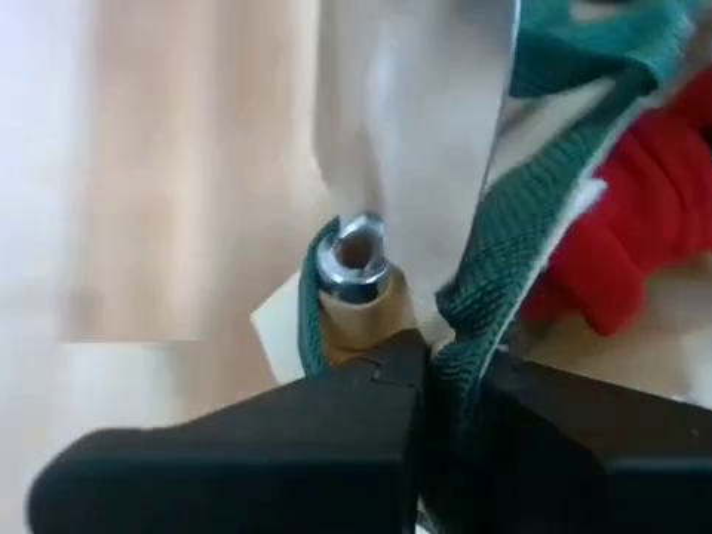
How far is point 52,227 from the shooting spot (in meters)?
0.180

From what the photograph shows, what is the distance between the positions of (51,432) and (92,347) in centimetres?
3.1

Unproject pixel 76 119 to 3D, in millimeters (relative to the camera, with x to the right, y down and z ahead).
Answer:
(-106, -56, 188)

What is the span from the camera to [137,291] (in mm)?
186

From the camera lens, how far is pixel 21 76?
0.602 feet

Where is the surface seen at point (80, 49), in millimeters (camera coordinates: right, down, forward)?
(-107, -84, 192)

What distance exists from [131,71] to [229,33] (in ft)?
0.149

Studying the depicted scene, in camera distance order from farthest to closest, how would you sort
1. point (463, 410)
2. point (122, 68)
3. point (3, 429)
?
point (122, 68) → point (3, 429) → point (463, 410)

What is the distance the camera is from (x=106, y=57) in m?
0.195

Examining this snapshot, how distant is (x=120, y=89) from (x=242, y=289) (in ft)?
0.303

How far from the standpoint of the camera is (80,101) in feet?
0.621

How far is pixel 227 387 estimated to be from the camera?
0.192 metres

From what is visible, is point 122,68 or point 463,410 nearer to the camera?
point 463,410

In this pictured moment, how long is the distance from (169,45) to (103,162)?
0.190 ft

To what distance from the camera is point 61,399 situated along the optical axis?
0.173 metres

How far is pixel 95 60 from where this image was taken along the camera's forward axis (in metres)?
0.193

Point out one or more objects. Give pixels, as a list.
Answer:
- wooden-handled trowel [408,134]
